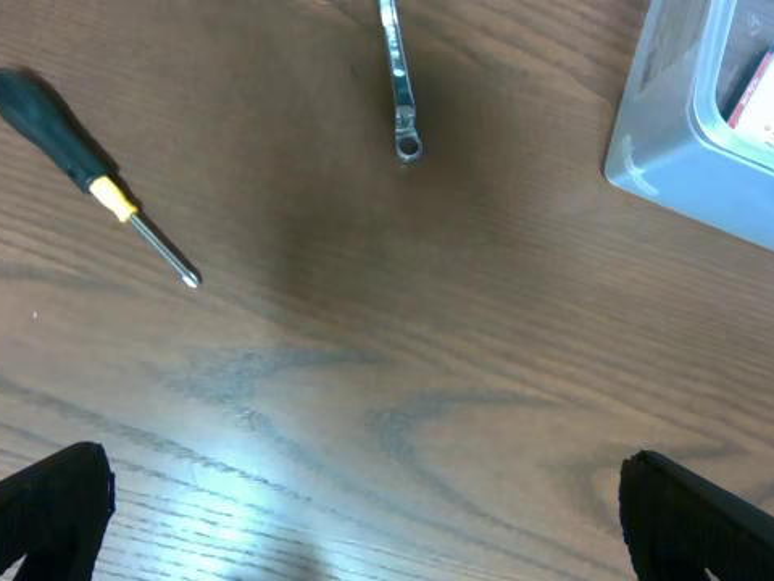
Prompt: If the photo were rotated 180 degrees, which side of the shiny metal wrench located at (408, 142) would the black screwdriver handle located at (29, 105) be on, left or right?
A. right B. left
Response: A.

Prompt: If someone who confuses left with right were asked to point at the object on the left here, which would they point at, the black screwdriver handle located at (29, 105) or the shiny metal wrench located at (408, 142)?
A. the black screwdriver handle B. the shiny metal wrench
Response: B.

